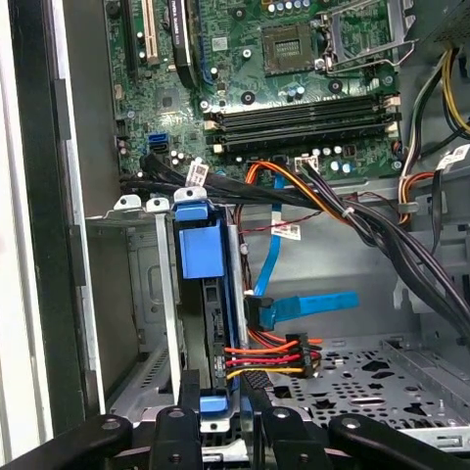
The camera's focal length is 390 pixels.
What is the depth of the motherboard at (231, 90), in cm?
33.8
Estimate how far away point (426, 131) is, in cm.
33.0
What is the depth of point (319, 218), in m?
0.352
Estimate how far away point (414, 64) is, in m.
0.328
